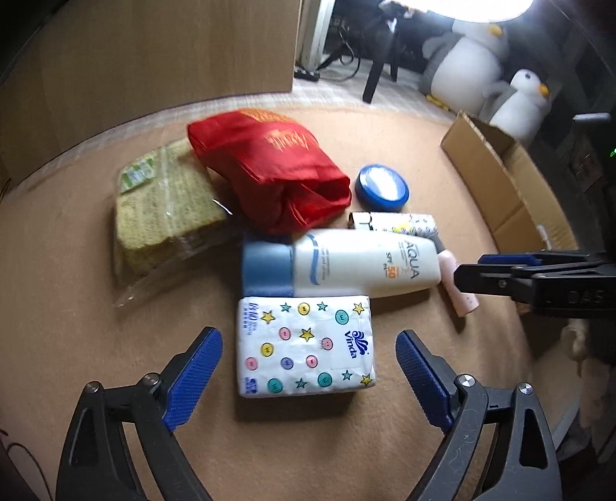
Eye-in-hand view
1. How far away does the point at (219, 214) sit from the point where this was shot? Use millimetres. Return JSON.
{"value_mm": 134}
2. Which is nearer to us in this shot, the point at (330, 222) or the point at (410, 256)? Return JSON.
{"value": "point at (410, 256)"}
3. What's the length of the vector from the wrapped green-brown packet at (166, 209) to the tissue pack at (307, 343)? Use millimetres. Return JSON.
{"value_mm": 119}
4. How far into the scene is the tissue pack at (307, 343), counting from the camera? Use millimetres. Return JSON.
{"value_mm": 117}
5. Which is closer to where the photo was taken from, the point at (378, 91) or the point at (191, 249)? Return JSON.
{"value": "point at (191, 249)"}
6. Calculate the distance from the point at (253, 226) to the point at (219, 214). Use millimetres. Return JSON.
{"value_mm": 23}
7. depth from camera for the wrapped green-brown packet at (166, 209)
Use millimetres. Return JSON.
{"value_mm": 130}
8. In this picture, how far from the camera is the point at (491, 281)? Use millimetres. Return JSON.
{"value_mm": 118}
